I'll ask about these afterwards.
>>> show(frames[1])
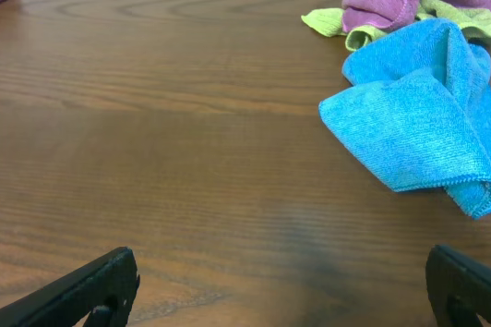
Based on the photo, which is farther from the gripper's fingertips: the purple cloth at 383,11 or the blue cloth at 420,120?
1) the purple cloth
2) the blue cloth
1
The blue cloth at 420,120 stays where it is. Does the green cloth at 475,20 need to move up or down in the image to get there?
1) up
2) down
2
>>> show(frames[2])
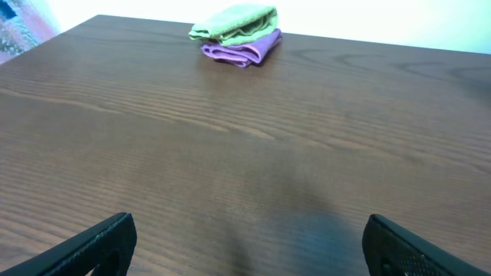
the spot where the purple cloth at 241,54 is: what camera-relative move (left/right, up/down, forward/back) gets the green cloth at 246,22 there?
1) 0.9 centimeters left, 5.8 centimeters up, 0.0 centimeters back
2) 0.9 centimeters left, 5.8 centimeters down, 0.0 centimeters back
2
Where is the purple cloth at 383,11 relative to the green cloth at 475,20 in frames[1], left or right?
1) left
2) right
1
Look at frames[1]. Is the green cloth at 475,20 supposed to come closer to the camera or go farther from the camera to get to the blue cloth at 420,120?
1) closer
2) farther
1
